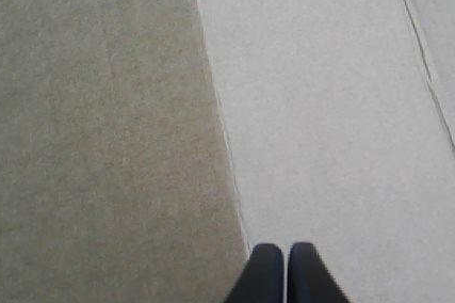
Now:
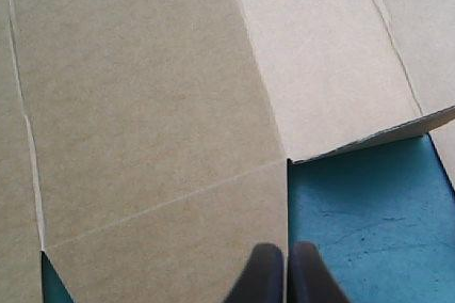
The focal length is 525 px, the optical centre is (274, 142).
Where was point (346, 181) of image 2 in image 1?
out of view
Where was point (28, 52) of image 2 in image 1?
out of view
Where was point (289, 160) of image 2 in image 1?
out of view
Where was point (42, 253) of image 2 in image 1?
out of view
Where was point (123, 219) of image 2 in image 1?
out of view
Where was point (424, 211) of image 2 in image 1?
out of view
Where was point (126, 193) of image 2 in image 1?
out of view
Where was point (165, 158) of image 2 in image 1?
out of view
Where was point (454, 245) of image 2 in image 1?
out of view
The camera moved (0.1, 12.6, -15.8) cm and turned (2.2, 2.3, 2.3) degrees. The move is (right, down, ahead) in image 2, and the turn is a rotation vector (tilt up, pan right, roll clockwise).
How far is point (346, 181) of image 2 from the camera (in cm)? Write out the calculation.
Match in image 1: out of view, so can't triangulate
Estimated depth ≈ 35.2 cm
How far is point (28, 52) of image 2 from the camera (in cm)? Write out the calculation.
Match in image 1: out of view, so can't triangulate
Estimated depth ≈ 40.9 cm
